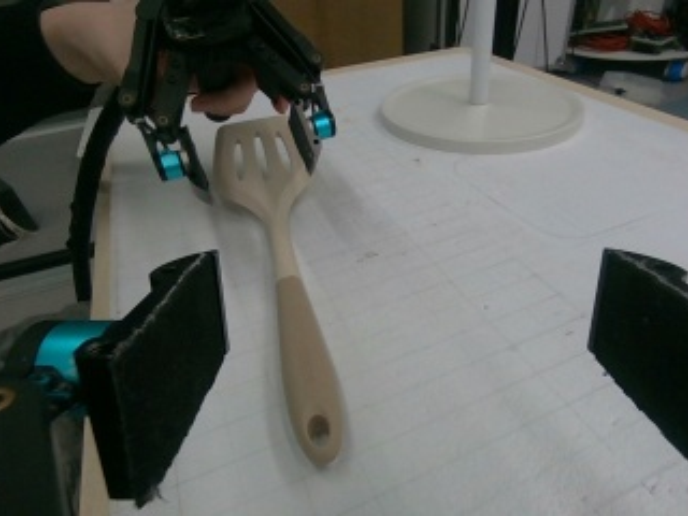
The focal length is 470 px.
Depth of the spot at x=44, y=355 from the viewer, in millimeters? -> 71 millimeters
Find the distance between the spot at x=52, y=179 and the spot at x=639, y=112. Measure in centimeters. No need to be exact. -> 207 centimeters
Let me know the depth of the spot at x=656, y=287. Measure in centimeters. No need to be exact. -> 8 centimeters
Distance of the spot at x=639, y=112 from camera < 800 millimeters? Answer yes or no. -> Yes
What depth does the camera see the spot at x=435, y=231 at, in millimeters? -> 324 millimeters
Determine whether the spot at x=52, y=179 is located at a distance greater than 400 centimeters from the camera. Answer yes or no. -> No
